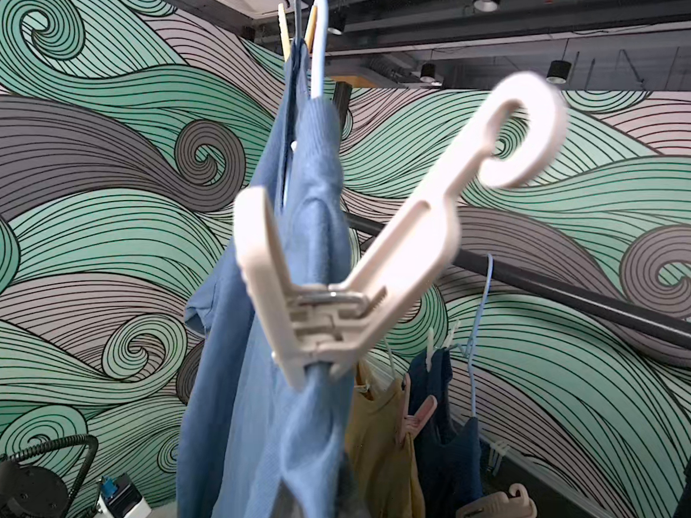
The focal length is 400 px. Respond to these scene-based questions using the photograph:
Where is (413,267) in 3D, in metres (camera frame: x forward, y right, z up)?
(0.073, 0.012, -0.001)

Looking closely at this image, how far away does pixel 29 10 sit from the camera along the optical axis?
0.508 meters

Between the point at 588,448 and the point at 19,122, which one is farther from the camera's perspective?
the point at 588,448

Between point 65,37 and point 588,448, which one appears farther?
point 588,448

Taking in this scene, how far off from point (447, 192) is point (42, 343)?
779mm

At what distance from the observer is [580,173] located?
61.8 centimetres

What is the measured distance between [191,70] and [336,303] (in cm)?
73.3

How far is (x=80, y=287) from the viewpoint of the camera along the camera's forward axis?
0.643 m

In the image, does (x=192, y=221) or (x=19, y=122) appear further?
(x=192, y=221)

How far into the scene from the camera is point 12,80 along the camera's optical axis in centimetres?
51.1

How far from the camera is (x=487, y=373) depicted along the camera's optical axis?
0.709 meters

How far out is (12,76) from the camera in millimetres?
510

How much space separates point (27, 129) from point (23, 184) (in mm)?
76

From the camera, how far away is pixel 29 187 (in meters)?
0.549

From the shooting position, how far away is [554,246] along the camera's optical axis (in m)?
0.643

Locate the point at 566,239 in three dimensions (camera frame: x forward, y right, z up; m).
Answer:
(0.632, 0.331, 0.029)

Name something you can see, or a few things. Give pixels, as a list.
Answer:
- navy t-shirt (449, 458)
- pink clothespin (416, 421)
- mustard t-shirt (380, 447)

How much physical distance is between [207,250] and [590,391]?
0.687 metres
